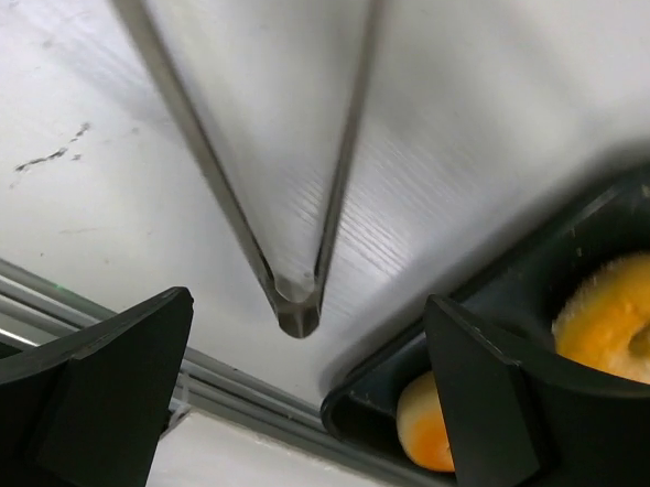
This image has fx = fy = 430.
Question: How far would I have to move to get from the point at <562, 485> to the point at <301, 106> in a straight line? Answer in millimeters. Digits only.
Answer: 141

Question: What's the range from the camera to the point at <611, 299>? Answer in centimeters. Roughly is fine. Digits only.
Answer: 19

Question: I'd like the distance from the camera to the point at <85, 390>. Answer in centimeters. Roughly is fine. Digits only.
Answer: 9

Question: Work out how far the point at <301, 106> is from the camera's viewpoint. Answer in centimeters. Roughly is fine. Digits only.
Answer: 17

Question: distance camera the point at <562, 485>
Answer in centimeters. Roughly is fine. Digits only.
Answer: 7

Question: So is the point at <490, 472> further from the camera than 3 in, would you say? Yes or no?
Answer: yes

